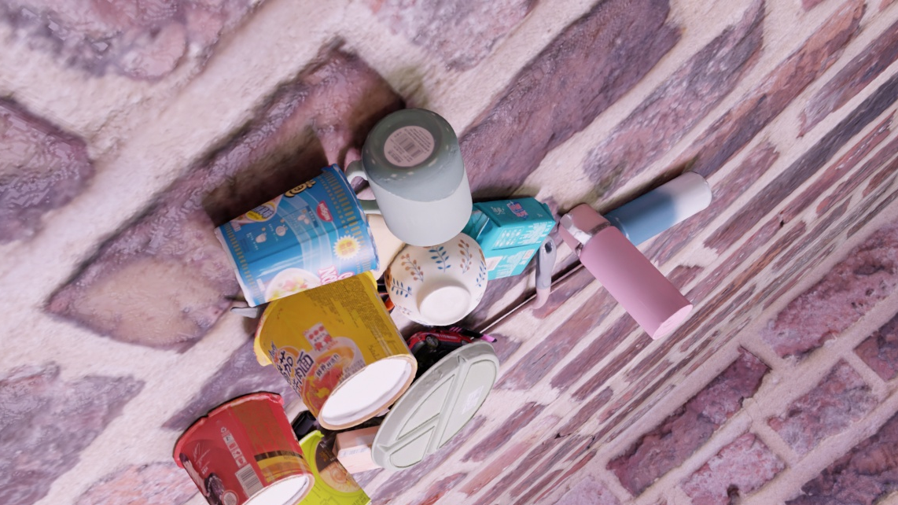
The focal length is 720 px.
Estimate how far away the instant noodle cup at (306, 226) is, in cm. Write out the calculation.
Edge pixels: (234, 272), (365, 212)
True size: about 11.8 cm
Size in the image = sqrt((365 - 234)^2 + (272 - 212)^2) = 144 px
Depth = focal length * true size / size in the image = 720 * 11.8 / 144 = 59.0 cm
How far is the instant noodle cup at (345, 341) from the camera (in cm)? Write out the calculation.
Edge pixels: (300, 291), (366, 420)
True size: about 14.2 cm
Size in the image = sqrt((366 - 300)^2 + (420 - 291)^2) = 145 px
Depth = focal length * true size / size in the image = 720 * 14.2 / 145 = 70.5 cm
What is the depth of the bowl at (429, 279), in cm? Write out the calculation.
Edge pixels: (385, 279), (488, 279)
True size: about 11.0 cm
Size in the image = 488 - 385 = 103 px
Depth = focal length * true size / size in the image = 720 * 11.0 / 103 = 76.9 cm
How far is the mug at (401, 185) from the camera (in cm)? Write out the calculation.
Edge pixels: (413, 108), (413, 246)
True size: about 12.0 cm
Size in the image = 246 - 108 = 138 px
Depth = focal length * true size / size in the image = 720 * 12.0 / 138 = 62.6 cm
